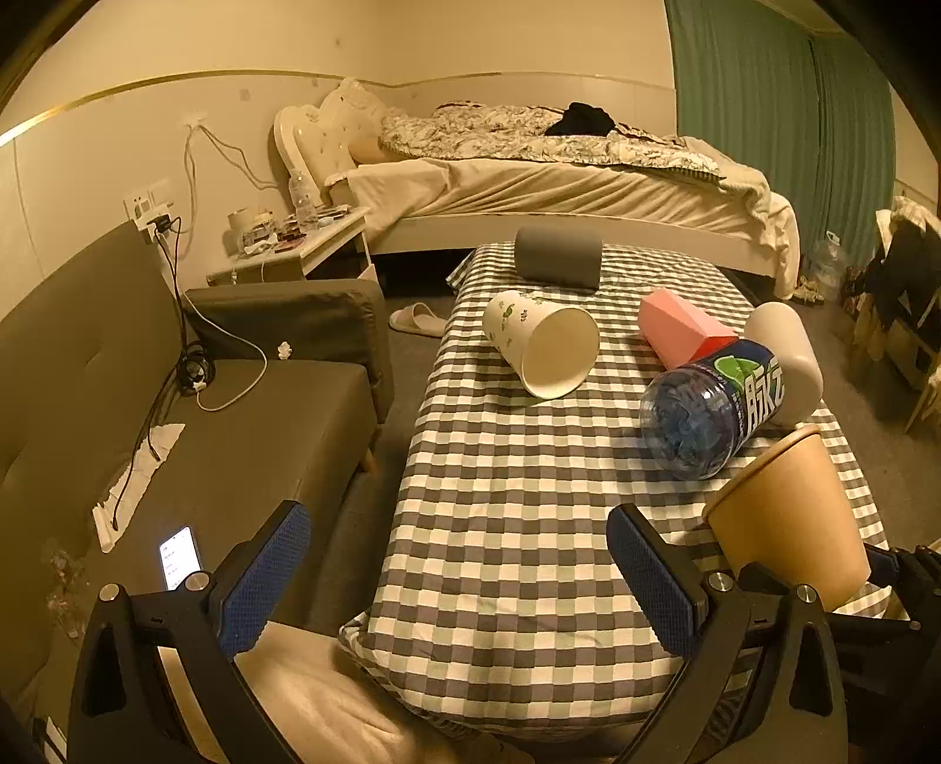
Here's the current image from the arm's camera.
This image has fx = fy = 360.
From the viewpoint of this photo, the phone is 38.1 centimeters away.
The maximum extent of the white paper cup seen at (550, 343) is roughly 9.1 centimeters.
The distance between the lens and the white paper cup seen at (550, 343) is 24.7 centimeters.
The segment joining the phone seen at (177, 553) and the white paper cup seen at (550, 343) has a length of 56.3 centimeters.
